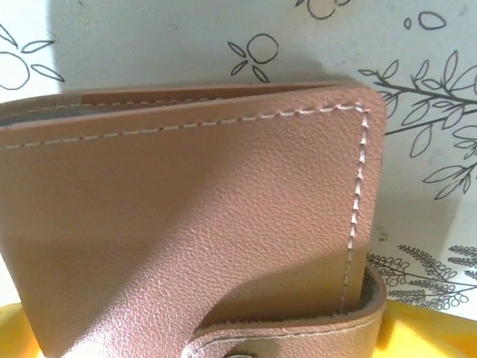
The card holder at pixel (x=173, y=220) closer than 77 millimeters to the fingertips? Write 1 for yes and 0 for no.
1
